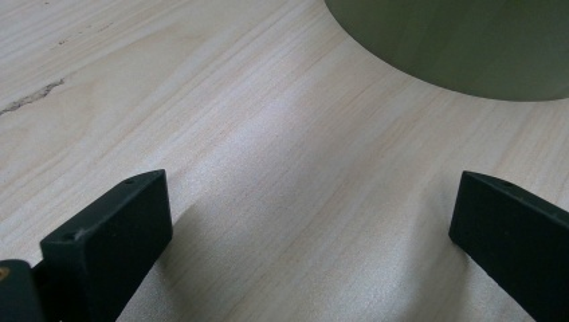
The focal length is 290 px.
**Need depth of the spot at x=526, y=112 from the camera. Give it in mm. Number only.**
118

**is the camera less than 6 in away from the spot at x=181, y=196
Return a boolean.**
True

